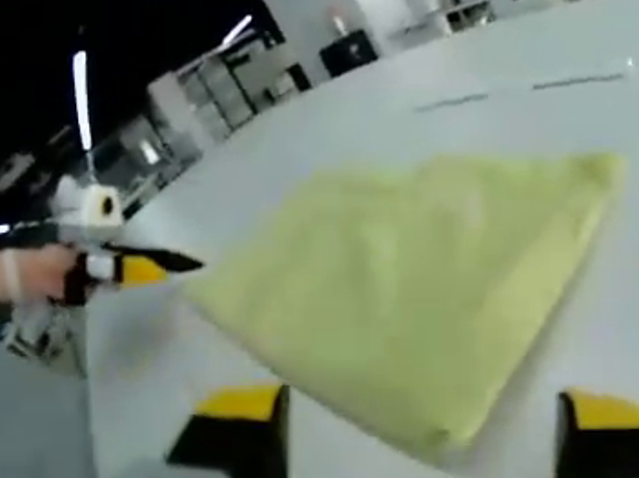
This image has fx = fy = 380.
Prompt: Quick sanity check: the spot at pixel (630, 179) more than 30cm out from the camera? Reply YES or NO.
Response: NO

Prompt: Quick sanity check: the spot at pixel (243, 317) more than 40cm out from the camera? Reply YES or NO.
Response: NO

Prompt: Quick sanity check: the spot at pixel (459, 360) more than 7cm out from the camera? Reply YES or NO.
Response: YES

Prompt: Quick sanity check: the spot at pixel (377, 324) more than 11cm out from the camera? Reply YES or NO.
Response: YES

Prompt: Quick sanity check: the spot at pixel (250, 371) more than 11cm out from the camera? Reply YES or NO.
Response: YES

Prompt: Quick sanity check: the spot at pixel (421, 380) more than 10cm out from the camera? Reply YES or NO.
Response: YES

